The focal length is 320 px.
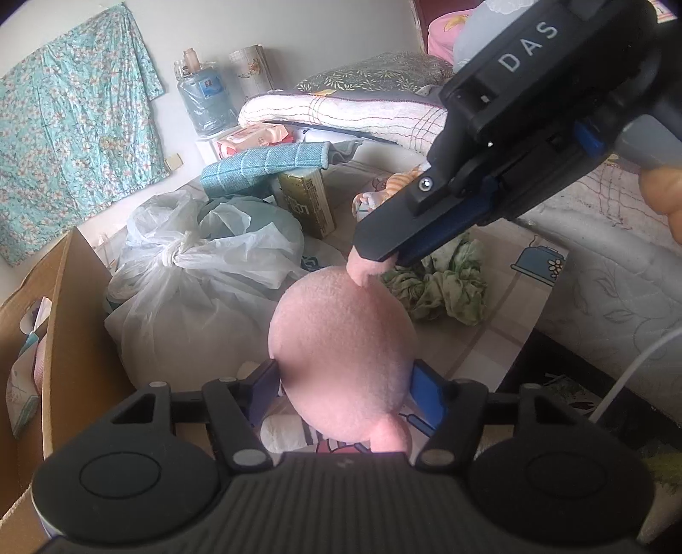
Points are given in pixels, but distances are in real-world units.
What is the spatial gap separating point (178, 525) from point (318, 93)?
612mm

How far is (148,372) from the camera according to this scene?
0.18 metres

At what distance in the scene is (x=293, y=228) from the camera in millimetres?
245

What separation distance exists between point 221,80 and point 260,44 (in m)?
0.47

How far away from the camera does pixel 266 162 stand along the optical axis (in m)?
0.28

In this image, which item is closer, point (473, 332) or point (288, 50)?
point (473, 332)

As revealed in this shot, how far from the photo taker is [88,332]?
0.19m

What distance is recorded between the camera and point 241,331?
209mm

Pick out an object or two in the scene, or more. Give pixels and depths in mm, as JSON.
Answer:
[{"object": "checked sheet", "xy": [503, 337], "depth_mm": 200}]

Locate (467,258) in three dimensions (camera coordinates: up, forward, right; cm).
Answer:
(2.5, 21.6, 8.9)

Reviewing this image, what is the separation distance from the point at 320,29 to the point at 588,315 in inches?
96.02

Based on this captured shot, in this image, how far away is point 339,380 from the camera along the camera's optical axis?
124 millimetres

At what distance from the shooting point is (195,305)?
203 millimetres

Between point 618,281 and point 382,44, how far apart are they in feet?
9.04

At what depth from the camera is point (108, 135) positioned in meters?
1.27

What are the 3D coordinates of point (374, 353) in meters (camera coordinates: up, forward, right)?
(-0.023, 0.123, 0.012)

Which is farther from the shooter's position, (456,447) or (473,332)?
(473,332)

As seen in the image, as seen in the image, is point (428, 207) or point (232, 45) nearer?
point (428, 207)
